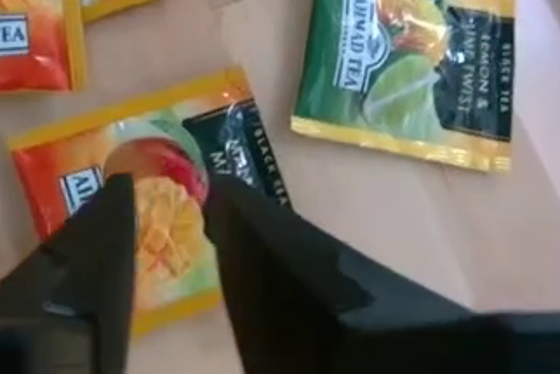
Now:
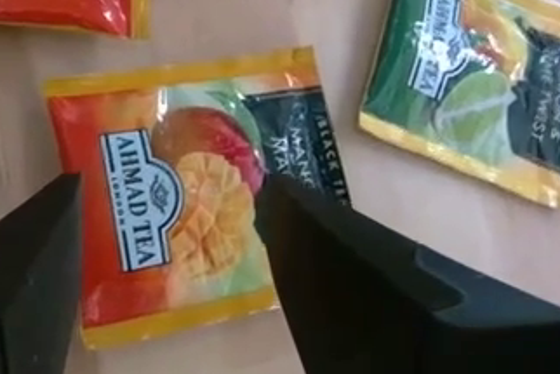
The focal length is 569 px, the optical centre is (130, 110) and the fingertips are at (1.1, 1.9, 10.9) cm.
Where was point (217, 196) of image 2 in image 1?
[168, 213]
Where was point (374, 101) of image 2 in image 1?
[304, 105]
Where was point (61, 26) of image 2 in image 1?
[11, 91]
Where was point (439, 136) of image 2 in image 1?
[369, 125]
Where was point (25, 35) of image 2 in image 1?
out of view
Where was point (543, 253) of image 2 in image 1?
[485, 217]
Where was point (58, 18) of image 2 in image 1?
[7, 85]
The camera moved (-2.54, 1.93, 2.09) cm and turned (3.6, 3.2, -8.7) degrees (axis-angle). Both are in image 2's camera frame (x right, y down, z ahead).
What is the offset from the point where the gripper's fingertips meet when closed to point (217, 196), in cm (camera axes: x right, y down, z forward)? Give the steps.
Same point in image 1: (168, 213)
Lens distortion: small
Without the rotation = (168, 213) rotated by (-3.6, -3.2, 8.7) degrees = (118, 252)
Parallax in x = 118 - 217 = -99 px
Pixels from centre = 118 - 130 = -12 px
Depth = (focal length × move right - pixels from centre × move ahead) / parallax = (569 × (-2.54) - (-12) × 2.09) / (-99) = (-1445.26 - (-25.08)) / (-99) = -1420.18 / (-99) = 14.3 cm
Right of the camera = (x - centre x) × depth / focal length = (217 - 130) × 14.3 / 569 = 2.2 cm
Down from the camera = (y - centre y) × depth / focal length = (196 - 110) × 14.3 / 569 = 2.2 cm
From the fingertips = (right, down, depth) - fingertips = (2.2, 2.2, 14.3) - (1.1, 1.9, 10.9) = (1.1, 0.3, 3.4) cm
Would the fingertips close on that exact spot? no
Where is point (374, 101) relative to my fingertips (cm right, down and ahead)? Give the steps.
Same point in image 1: (304, 105)
Lens distortion: small
Without the rotation = (304, 105) rotated by (-3.6, -3.2, 8.7) degrees = (266, 164)
Parallax in x = 266 - 374 = -108 px
Pixels from centre = 266 - 130 = 136 px
Depth = (focal length × move right - pixels from centre × move ahead) / parallax = (569 × (-2.54) - 136 × 2.09) / (-108) = (-1445.26 - 284.24) / (-108) = -1729.5 / (-108) = 16.0 cm
Right of the camera = (x - centre x) × depth / focal length = (374 - 130) × 16.0 / 569 = 6.9 cm
Down from the camera = (y - centre y) × depth / focal length = (101 - 110) × 16.0 / 569 = -0.3 cm
From the fingertips = (right, down, depth) - fingertips = (6.9, -0.3, 16.0) - (1.1, 1.9, 10.9) = (5.8, -2.2, 5.1) cm
Would the fingertips close on that exact spot? no
